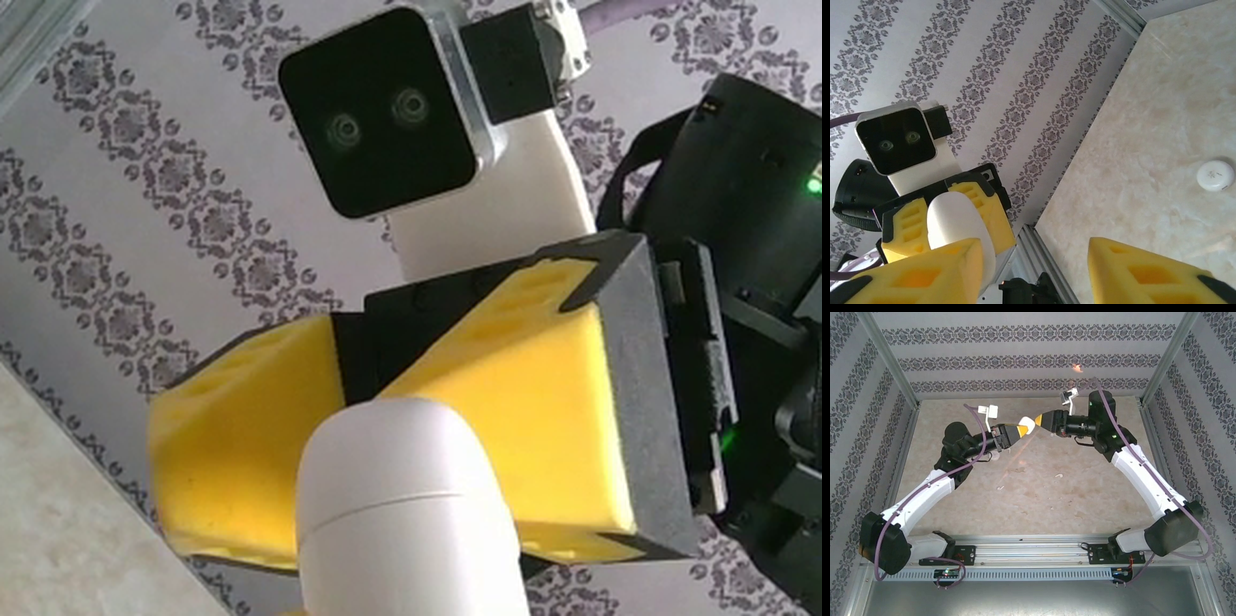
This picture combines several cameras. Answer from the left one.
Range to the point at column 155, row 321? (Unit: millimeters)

Estimated at 777 millimeters.

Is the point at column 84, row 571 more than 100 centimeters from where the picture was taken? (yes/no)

No.

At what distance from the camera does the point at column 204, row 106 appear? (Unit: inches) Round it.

Estimated at 30 inches.

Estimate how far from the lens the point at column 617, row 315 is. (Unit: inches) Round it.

The camera is 5 inches from the point at column 617, row 315.

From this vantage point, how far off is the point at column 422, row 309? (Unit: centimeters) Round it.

20 centimeters, roughly.

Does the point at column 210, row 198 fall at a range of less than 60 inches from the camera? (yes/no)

Yes.

